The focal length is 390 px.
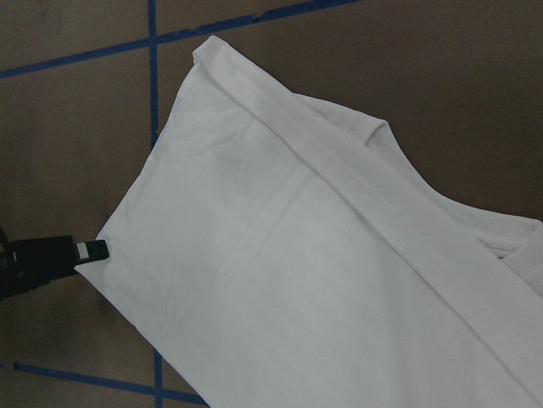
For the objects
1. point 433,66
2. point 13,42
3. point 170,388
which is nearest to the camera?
point 433,66

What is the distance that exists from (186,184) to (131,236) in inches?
3.64

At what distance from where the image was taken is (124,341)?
0.453m

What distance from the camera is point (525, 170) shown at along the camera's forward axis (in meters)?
0.312

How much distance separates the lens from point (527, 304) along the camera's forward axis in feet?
1.016

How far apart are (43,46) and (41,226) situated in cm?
23.1

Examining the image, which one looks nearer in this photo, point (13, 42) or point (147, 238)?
point (147, 238)

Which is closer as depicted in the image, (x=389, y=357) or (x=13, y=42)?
(x=389, y=357)

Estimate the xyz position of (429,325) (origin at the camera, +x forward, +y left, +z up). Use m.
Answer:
(0.335, -0.134, -0.105)

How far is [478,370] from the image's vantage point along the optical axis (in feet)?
1.055

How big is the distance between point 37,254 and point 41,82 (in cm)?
25.7

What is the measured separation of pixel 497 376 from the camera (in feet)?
1.039

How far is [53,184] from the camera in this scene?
494 millimetres

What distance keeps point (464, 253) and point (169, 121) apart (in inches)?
12.55

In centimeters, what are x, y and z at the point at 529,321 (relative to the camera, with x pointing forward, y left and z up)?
(30.9, -20.3, -9.4)

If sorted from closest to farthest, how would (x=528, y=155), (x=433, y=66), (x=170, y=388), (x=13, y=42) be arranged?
(x=528, y=155) → (x=433, y=66) → (x=170, y=388) → (x=13, y=42)

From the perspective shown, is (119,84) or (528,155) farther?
(119,84)

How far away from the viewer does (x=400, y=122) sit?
1.139ft

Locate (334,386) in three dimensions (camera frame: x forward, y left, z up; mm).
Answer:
(362, -57, -169)

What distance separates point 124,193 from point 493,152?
0.378 m

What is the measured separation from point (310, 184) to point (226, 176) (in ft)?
0.293

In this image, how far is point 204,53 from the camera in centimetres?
41.2

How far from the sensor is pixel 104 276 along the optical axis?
0.459 meters
